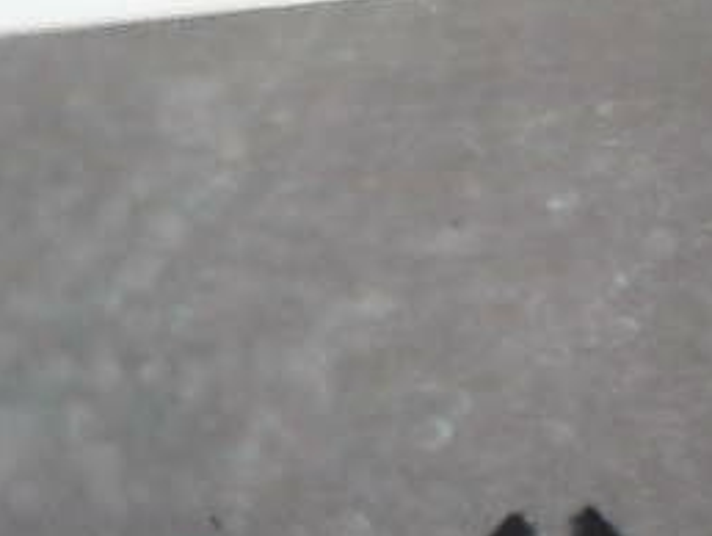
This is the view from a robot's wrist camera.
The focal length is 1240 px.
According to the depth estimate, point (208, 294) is forty-six centimetres from the camera.
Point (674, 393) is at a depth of thirty-five centimetres.
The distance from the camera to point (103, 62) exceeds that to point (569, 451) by thirty-seven centimetres.
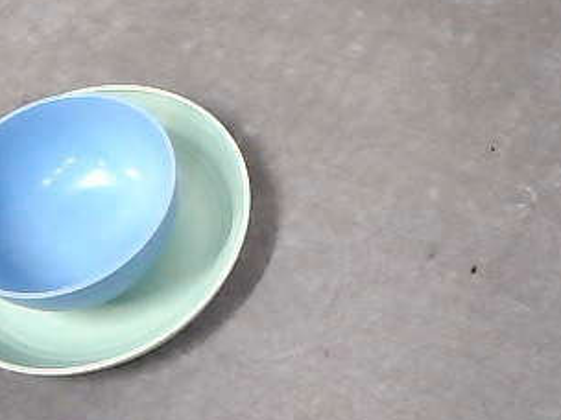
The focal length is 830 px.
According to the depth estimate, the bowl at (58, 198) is fifty-one centimetres from the camera.
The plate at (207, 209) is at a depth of forty-nine centimetres.
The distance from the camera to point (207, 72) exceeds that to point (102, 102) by eight centimetres.
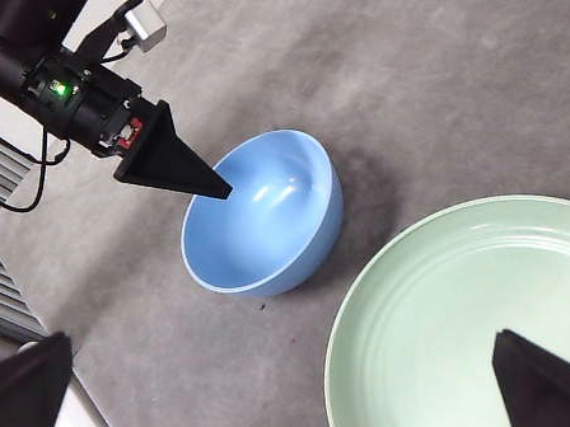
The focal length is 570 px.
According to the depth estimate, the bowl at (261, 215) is forty-seven centimetres from the camera.
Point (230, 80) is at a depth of sixty-two centimetres.
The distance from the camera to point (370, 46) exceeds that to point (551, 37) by ten centimetres.
